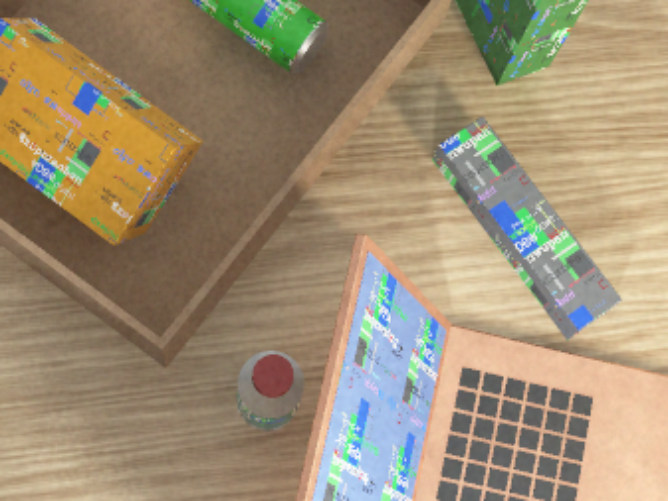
(1) What distance separates the spot at (474,357) from the camera? Roughly is fine. Write numbers in words.
Solution: one hundred five centimetres
(2) Give me the range from the camera to the box at (526,228). Roughly is fine. Write numbers in words.
Solution: one hundred six centimetres
(3) From the spot at (68,200), how far is the spot at (573,397)? Roughly is fine. Write numbers in words.
Solution: forty-four centimetres
(4) What is the distance between the can at (248,4) and the box at (526,228), measured point to point? Roughly is fine. Write numbers in words.
Solution: thirty centimetres
